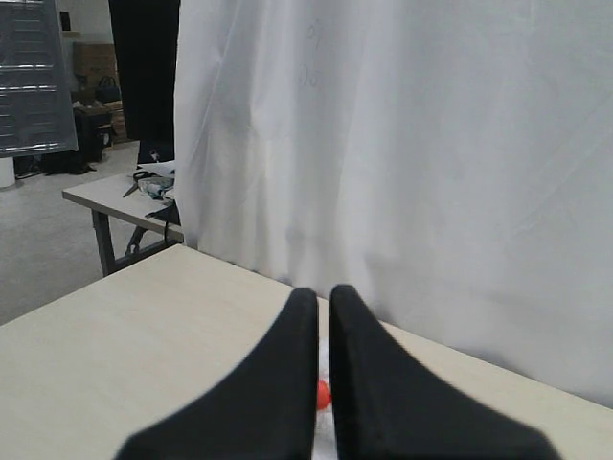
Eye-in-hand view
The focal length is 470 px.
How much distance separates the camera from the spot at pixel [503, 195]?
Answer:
67.9 centimeters
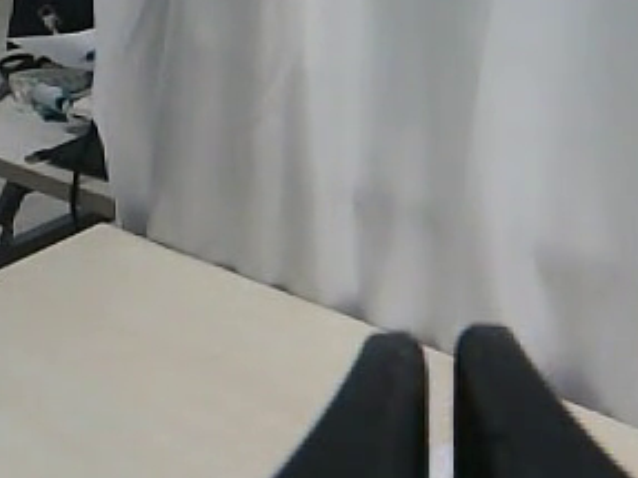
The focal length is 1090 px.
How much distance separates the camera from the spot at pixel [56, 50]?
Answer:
153.1 centimeters
